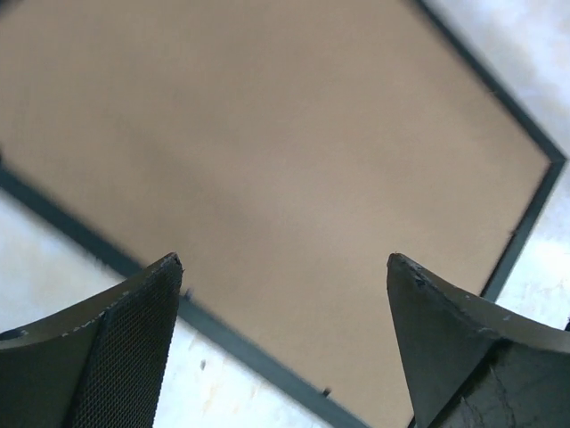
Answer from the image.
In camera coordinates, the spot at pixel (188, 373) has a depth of 27cm.
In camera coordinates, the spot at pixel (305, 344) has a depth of 30cm.
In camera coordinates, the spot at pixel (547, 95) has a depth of 40cm.
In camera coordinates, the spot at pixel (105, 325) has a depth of 9cm.
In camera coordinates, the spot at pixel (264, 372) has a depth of 28cm.
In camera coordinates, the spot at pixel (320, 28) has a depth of 32cm.
